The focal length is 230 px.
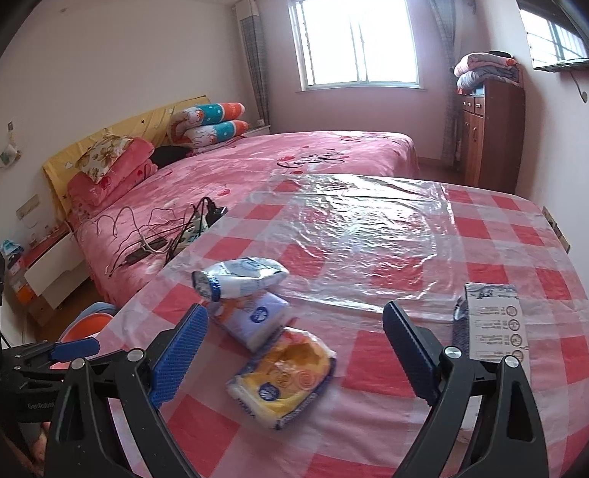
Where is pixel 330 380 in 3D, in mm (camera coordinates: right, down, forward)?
(26, 105, 151)

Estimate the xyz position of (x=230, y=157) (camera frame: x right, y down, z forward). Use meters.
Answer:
(-0.394, -0.499, 1.341)

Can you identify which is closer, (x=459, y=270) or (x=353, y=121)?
(x=459, y=270)

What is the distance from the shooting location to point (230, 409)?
139 millimetres

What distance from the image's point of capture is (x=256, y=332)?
0.173 meters

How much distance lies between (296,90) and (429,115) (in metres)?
1.607

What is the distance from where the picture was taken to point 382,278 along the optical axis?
233 millimetres

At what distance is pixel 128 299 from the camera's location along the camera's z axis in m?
0.434

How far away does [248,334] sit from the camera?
17.2cm

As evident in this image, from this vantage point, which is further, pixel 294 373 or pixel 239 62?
pixel 239 62

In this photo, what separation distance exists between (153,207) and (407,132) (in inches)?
96.86

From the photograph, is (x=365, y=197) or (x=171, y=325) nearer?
(x=171, y=325)

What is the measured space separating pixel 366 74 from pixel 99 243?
2826 millimetres

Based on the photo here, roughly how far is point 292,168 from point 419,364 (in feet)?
2.919

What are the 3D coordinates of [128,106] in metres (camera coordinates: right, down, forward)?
(-1.552, -1.241, 1.506)

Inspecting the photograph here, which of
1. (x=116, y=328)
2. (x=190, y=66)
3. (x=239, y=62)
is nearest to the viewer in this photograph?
(x=116, y=328)

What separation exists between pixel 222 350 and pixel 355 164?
789 millimetres

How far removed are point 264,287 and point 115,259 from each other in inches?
24.65

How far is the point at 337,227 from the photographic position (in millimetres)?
327

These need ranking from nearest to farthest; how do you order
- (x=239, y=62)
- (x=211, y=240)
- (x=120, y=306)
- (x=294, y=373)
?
1. (x=294, y=373)
2. (x=211, y=240)
3. (x=120, y=306)
4. (x=239, y=62)

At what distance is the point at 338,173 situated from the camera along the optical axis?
0.758m

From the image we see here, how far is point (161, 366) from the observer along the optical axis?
6.5 centimetres

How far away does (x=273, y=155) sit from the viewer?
3.792ft
